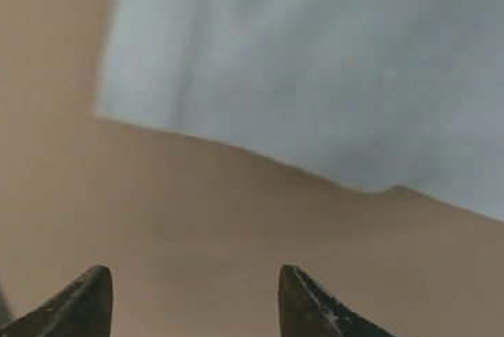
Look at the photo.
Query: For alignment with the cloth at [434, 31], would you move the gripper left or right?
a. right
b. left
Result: a.
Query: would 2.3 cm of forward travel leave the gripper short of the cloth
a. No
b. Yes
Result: b.
